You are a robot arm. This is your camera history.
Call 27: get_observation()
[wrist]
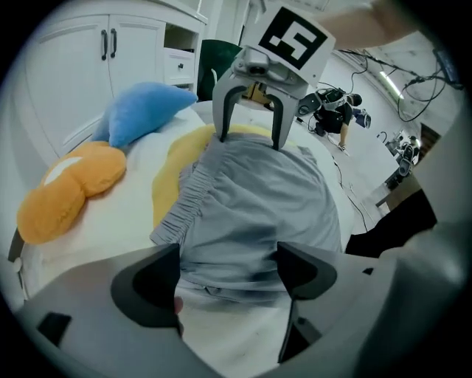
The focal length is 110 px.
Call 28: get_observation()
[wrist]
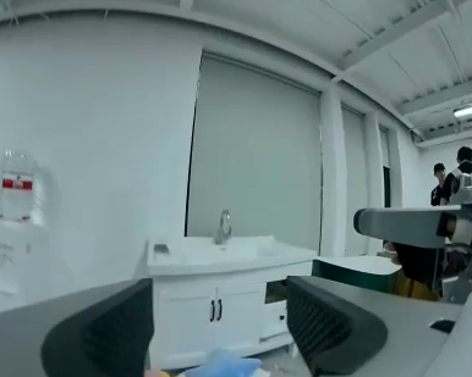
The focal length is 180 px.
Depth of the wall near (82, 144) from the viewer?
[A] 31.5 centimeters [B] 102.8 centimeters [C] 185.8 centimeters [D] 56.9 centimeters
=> [B]
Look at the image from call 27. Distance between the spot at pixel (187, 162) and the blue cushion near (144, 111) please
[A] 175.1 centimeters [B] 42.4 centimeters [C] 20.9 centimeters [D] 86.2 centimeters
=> [C]
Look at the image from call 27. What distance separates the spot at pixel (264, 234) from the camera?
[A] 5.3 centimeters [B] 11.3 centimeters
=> [B]
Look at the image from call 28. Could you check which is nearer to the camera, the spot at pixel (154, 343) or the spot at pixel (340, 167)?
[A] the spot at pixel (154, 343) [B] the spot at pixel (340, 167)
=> [A]
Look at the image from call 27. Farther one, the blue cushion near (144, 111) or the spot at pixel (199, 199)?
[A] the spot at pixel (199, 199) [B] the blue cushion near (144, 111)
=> [B]
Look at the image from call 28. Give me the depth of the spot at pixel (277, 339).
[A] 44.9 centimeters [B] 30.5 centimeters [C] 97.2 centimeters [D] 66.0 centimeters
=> [C]
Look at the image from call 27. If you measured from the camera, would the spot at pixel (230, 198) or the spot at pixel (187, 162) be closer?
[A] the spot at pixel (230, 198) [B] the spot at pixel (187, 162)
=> [A]
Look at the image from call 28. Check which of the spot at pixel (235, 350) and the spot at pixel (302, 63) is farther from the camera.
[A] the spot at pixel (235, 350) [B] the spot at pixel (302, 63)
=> [B]
